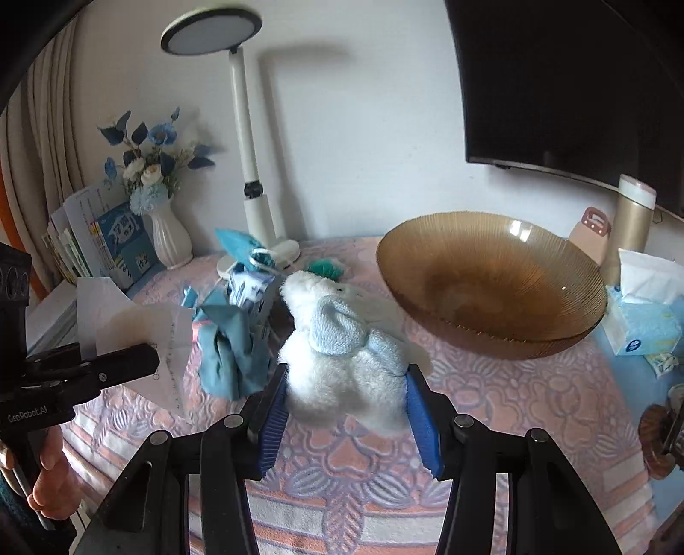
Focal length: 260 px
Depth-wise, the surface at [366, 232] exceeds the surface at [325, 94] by 0.159 metres.
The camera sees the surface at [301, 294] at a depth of 0.142 metres.
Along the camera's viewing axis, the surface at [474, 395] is 0.196 metres out.
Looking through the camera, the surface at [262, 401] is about 0.088 metres away.
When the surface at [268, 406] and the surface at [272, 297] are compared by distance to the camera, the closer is the surface at [268, 406].
